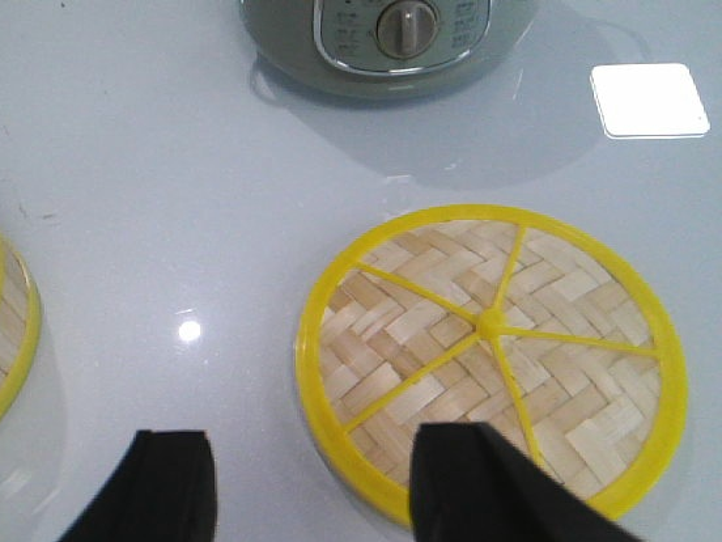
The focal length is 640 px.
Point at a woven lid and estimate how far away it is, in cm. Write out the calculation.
Pixel: (493, 314)
Edge pixels: (297, 368), (681, 356)
Apparent size = √((681 - 297)² + (368 - 356)²) = 384 px
Real size ≈ 21.8 cm
Distance = focal length × real size / apparent size = 640 × 21.8 / 384 = 36.3 cm
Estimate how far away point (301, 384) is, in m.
0.376
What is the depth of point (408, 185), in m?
0.475
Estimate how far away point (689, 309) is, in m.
0.406
